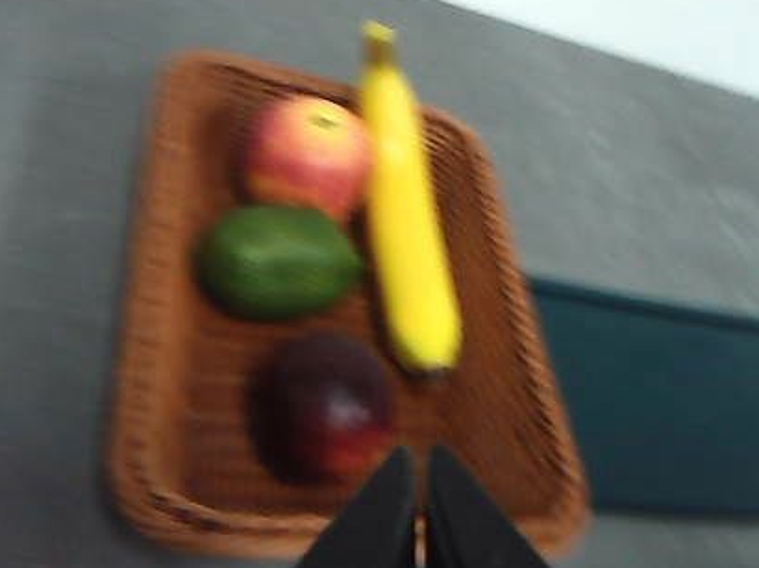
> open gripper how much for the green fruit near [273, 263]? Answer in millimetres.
54 millimetres.
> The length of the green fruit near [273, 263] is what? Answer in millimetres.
78 millimetres.
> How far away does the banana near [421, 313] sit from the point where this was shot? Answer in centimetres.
41.6 centimetres.
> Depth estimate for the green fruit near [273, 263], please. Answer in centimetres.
38.6 centimetres.
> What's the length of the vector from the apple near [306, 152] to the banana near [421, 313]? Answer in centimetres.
10.0 centimetres.
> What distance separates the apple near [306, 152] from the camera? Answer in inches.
16.6 inches.
